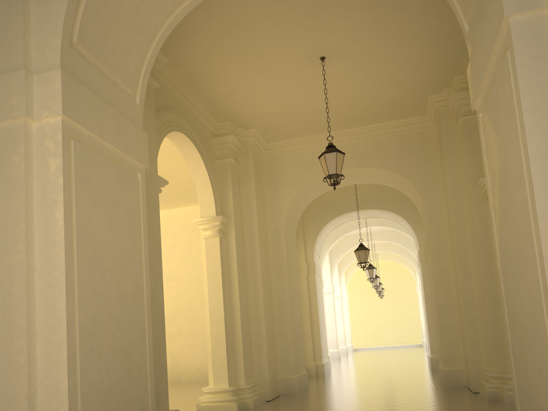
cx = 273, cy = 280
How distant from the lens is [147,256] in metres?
5.30

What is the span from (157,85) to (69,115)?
381 centimetres

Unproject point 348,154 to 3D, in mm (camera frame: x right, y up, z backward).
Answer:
(1915, 3251, -12106)

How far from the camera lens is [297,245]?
55.0 feet

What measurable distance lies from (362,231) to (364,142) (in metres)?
13.1

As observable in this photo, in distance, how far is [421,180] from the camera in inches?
456

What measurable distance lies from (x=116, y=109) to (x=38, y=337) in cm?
254

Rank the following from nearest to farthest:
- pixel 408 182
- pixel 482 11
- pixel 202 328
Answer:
pixel 482 11 < pixel 408 182 < pixel 202 328

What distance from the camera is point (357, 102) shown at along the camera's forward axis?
10.6 metres

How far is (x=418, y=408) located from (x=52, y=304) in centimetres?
689

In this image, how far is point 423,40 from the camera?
8459 millimetres

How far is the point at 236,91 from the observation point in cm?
970

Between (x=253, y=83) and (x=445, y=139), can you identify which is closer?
(x=253, y=83)

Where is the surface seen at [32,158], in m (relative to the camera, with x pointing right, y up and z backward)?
(-2.12, 1.07, -4.12)

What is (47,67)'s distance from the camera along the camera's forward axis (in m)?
4.18

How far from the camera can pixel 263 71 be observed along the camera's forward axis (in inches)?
356

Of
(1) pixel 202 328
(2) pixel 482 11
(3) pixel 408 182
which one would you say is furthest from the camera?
(1) pixel 202 328

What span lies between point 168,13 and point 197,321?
1320 centimetres

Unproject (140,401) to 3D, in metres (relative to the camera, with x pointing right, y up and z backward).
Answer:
(-1.38, -1.26, -4.85)

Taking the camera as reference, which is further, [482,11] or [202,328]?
[202,328]

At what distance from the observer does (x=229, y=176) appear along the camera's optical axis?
36.0ft

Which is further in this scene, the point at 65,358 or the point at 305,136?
the point at 305,136

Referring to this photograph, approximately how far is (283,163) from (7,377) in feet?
32.2
